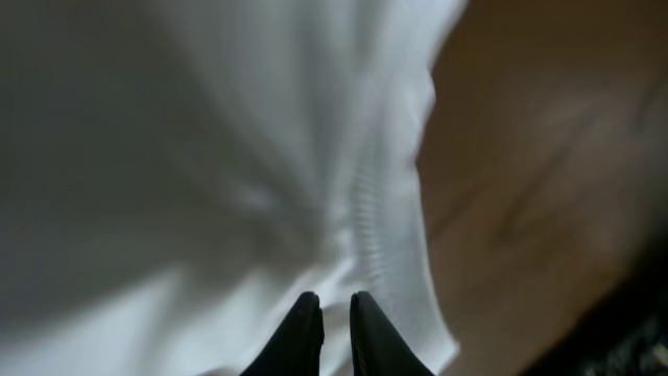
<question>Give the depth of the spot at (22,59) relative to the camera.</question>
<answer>10.0 cm</answer>
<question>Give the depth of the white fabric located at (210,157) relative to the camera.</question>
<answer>13.1 cm</answer>
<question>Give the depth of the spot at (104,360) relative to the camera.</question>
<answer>13.7 cm</answer>
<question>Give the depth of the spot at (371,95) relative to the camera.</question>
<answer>15.1 cm</answer>
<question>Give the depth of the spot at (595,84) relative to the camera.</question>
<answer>21.3 cm</answer>
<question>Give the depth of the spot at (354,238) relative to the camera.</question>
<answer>17.2 cm</answer>
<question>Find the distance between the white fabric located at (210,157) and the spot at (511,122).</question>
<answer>16.4 cm</answer>
